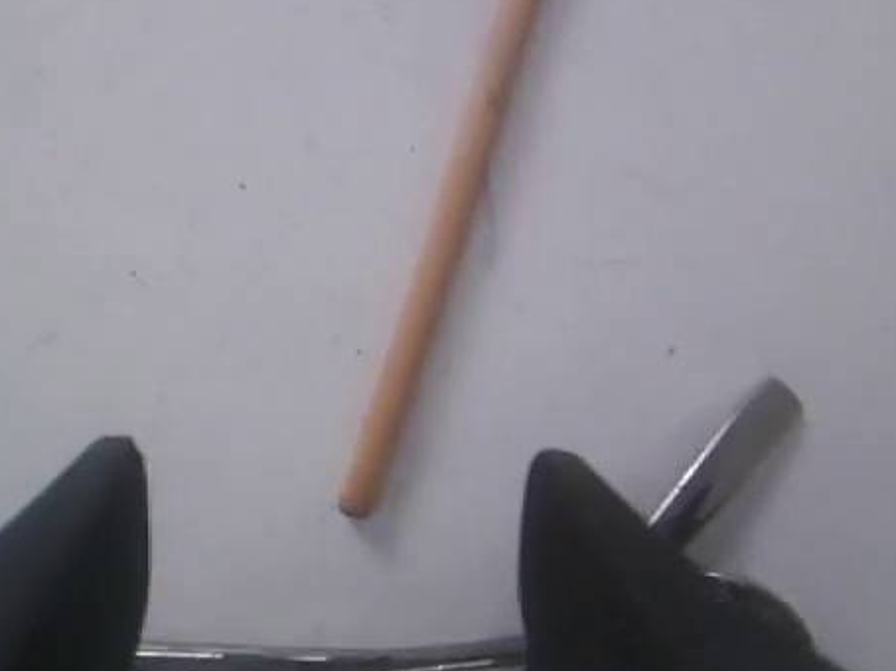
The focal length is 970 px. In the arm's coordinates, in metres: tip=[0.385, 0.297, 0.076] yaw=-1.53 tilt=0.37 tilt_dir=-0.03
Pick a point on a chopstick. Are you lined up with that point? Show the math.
Chopstick: at (460, 190)
Spot straight below the gripper: (335, 476)
Gap right in the image ~ 0.023 m
Gap up in the image ~ 0.056 m
Image right, in the arm's axes = (cos(yaw), sin(yaw)) = (cos(-1.53), sin(-1.53)) = (0.041, -0.999)
Image up, in the arm's axes = (-sin(yaw), cos(yaw)) = (0.999, 0.041)
Move = gap right * image right + gap up * image up = 0.023 * (0.041, -0.999) + 0.056 * (0.999, 0.041) = (0.057, -0.021) m
New position = tip + move = (0.385, 0.297) + (0.057, -0.021) = (0.442, 0.276) m
Length of the move = sqrt(0.057**2 + (-0.021)**2) = 0.061 m
Lined up (within 0.02 m)? 0.061 >= 0.02, so no
